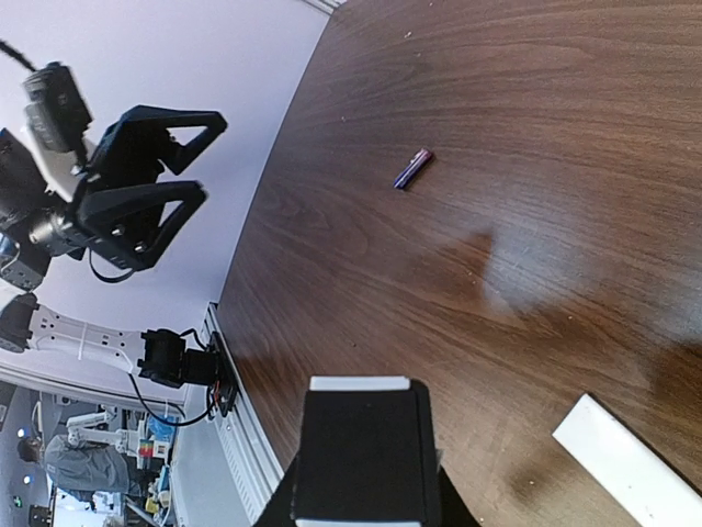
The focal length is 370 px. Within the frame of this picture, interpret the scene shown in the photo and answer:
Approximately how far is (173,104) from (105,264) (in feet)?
1.142

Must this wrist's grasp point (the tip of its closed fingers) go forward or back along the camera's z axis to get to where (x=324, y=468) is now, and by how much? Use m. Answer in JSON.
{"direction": "back", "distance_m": 0.039}

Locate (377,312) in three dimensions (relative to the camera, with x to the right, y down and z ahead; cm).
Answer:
(1.8, 4.3, 31.3)

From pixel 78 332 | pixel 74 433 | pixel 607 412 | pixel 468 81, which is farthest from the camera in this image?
pixel 74 433

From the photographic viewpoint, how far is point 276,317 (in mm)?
478

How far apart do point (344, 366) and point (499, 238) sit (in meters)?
0.182

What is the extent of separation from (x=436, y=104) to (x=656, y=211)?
0.222 meters

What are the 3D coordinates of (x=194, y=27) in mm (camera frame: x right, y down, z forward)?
(-328, -473, 604)

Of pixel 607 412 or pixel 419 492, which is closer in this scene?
pixel 419 492

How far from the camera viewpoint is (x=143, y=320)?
0.713m

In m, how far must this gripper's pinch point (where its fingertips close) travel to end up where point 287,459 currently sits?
0.334

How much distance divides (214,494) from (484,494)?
21.42 inches

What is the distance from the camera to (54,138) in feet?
0.548

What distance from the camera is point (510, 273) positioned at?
0.216 metres

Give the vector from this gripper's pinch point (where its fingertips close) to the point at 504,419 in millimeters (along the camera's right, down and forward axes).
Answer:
(84, 38, 100)

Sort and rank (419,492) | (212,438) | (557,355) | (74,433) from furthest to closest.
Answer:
(74,433)
(212,438)
(557,355)
(419,492)

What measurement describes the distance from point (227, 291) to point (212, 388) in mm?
190

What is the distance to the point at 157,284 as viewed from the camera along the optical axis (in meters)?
0.710

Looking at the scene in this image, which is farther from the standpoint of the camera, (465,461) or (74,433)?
(74,433)

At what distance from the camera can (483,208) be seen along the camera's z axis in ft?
0.811

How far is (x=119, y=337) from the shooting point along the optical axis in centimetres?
50.0

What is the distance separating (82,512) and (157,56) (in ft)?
13.873

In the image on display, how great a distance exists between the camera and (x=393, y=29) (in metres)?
0.429

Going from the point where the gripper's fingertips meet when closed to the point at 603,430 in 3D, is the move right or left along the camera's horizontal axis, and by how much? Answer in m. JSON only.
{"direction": "right", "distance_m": 0.120}

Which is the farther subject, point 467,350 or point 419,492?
point 467,350

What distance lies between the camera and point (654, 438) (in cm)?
12.0

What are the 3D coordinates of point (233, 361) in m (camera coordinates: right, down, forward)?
(-0.205, 0.167, 0.581)
